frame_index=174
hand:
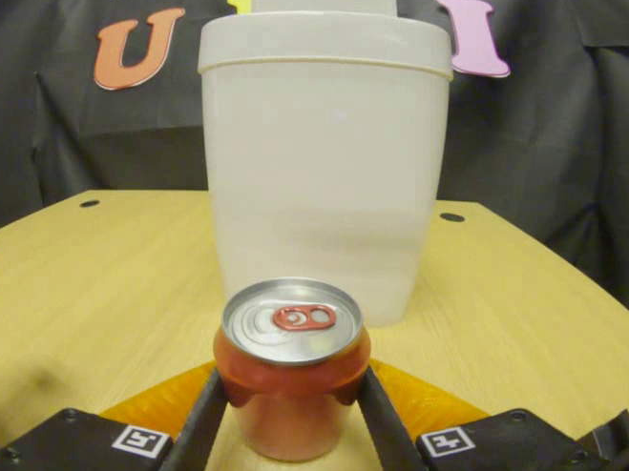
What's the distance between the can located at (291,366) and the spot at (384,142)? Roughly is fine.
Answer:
About 0.17 metres apart.
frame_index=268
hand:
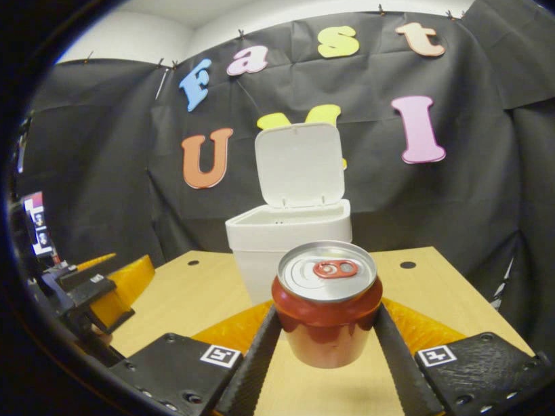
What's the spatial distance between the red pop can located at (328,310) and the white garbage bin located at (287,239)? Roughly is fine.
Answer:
About 0.21 metres, straight-line.
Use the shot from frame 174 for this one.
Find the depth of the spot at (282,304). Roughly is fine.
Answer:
Maybe 0.12 metres.
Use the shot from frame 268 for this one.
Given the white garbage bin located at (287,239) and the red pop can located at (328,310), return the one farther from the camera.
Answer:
The more distant is the white garbage bin.
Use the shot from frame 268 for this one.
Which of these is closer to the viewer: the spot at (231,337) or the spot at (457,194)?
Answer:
Looks like the spot at (231,337).
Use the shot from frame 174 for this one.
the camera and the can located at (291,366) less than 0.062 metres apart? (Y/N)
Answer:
N.
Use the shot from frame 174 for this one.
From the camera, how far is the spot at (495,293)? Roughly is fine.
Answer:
Approximately 0.32 metres.
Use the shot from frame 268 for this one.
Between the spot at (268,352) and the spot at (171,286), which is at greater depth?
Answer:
The spot at (171,286), it's more distant.
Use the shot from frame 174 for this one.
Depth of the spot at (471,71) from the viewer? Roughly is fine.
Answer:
About 0.56 metres.
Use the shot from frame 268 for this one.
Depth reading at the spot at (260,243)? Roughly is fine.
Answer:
Looks like 0.32 metres.
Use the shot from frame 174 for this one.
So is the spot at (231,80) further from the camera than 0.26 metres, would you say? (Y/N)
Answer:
N.
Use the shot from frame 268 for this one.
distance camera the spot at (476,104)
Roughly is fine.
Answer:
Approximately 0.46 metres.
